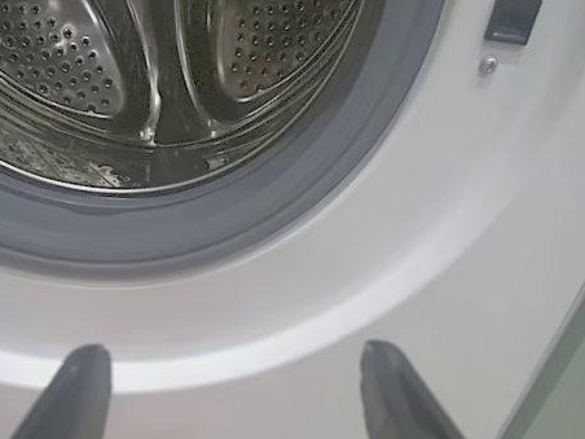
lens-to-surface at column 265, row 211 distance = 14.8 inches
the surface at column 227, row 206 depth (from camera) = 14.8 inches
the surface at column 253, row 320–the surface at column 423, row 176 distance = 5.4 inches
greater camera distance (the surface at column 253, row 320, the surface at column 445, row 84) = the surface at column 253, row 320
